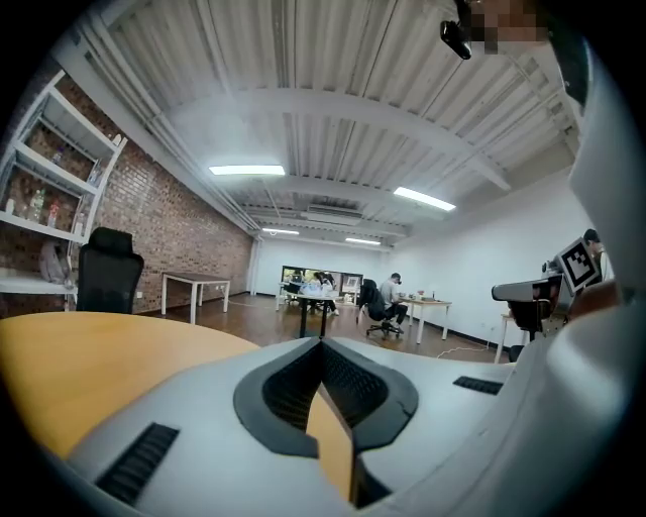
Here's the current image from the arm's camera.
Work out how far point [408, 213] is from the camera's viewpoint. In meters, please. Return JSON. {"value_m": 3.694}
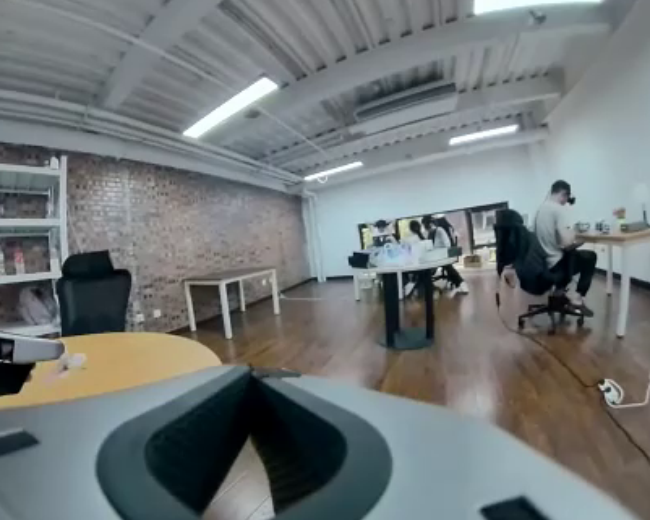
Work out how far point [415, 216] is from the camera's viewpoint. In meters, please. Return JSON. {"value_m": 5.216}
